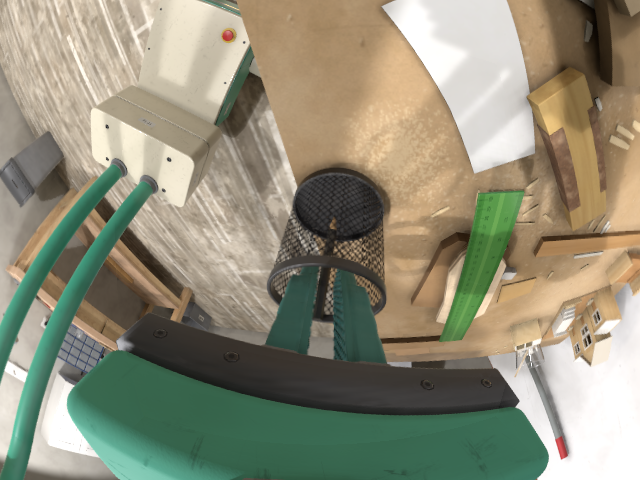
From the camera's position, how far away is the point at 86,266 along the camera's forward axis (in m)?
0.485

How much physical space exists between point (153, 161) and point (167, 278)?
194.0cm

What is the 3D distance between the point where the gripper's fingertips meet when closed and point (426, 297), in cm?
18.0

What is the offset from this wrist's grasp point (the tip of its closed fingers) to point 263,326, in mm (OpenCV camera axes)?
(-622, 919, 2489)

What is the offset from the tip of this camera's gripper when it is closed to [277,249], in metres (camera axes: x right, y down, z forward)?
(-0.269, 0.033, 1.396)

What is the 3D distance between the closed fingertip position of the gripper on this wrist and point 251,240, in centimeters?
143.1

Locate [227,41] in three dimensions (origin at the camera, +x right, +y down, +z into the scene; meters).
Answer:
(-0.260, -0.557, 0.551)

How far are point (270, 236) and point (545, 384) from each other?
4.942 ft

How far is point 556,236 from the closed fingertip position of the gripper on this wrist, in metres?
0.269

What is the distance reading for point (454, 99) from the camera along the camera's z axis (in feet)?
0.471

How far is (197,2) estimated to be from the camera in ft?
1.482

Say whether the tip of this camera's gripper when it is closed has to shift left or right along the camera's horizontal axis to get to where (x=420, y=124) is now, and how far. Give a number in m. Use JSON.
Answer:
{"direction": "right", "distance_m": 0.067}

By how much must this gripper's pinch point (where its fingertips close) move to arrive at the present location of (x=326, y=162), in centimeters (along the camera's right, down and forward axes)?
(0.0, -8.8, -0.2)

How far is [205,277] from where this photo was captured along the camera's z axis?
2.050 m

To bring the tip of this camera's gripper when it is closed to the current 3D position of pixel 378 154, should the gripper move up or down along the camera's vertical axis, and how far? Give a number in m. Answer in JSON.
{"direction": "up", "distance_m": 0.092}

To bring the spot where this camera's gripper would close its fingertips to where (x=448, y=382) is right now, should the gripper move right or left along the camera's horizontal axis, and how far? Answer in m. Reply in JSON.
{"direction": "right", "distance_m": 0.035}

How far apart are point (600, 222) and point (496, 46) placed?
0.255 m

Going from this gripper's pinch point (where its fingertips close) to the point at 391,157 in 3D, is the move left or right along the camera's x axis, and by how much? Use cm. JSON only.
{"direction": "right", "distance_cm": 5.0}

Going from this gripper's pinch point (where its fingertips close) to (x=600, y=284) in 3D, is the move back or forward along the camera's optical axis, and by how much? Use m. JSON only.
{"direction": "forward", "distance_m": 0.057}

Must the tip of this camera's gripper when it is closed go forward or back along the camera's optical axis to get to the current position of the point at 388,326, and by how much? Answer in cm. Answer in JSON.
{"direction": "forward", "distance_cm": 21.9}
